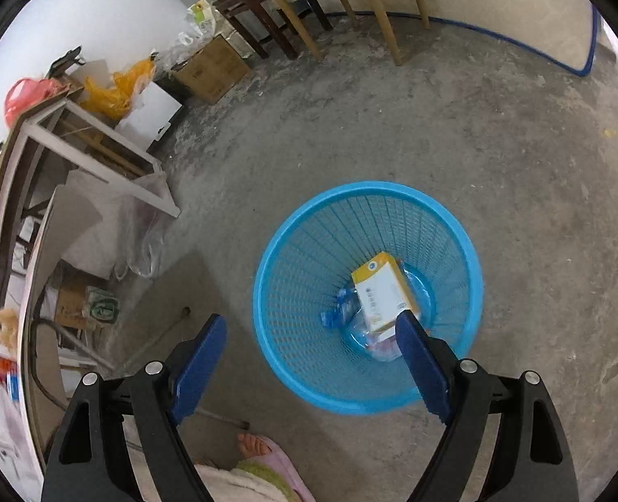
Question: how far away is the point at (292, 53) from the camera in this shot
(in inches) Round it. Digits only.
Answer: 34

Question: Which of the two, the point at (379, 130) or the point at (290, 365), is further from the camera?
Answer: point at (379, 130)

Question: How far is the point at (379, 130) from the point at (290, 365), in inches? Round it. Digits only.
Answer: 22

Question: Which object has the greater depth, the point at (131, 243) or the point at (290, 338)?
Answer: point at (131, 243)

